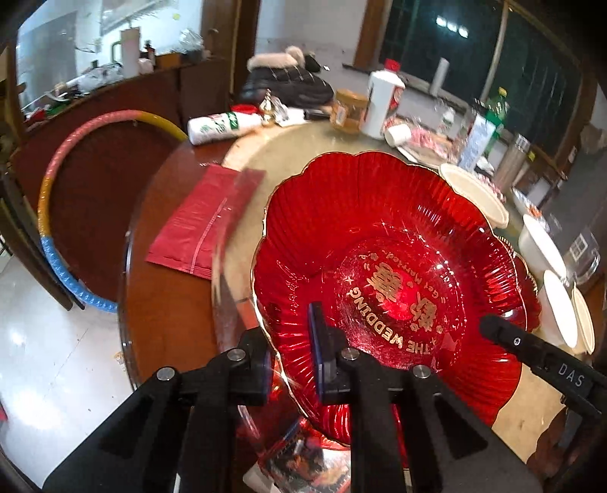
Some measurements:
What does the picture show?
A black gripper is at a shiny red scalloped dish with gold lettering, with bowls, bottles and other household items around it.
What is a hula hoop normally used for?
It is normally spun around the waist for play or exercise.
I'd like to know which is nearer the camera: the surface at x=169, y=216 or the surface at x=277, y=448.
The surface at x=277, y=448
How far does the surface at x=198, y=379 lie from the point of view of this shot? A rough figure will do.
66 millimetres
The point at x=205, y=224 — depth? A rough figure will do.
236 millimetres
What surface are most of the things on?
They are on a round brown wooden table with a lighter round top in the middle.
